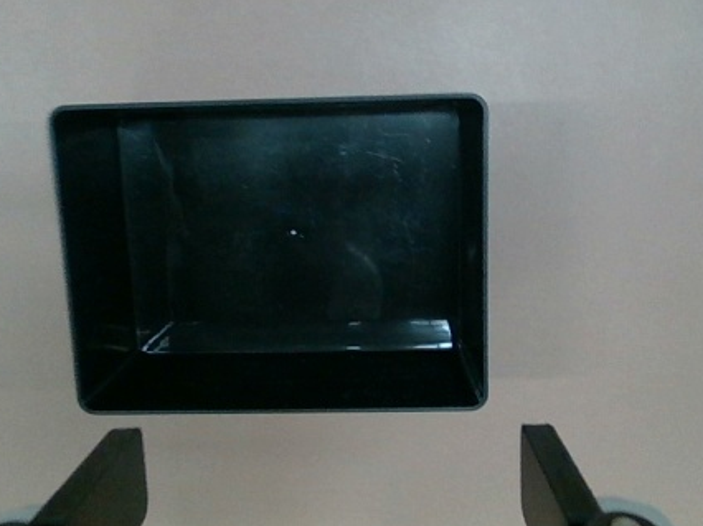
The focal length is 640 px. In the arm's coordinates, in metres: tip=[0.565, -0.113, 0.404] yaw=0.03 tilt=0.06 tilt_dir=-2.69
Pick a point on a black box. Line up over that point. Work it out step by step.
Black box: at (477, 249)
Spot straight below the gripper: (384, 206)
Gap right in the image: about 0.074 m
Gap up in the image: about -0.023 m
Image right, in the arm's axes = (cos(yaw), sin(yaw)) = (cos(0.03), sin(0.03)) = (1.000, 0.030)
Image up, in the arm's axes = (-sin(yaw), cos(yaw)) = (-0.030, 1.000)
Move = gap right * image right + gap up * image up = 0.074 * (1.000, 0.030) + (-0.023) * (-0.030, 1.000) = (0.075, -0.021) m
Target = tip + move = (0.565, -0.113) + (0.075, -0.021) = (0.640, -0.134) m
Length of the move = sqrt(0.075^2 + (-0.021)^2) = 0.078 m
Lined up before moving (within 0.02 m)? 0.078 >= 0.02, so no
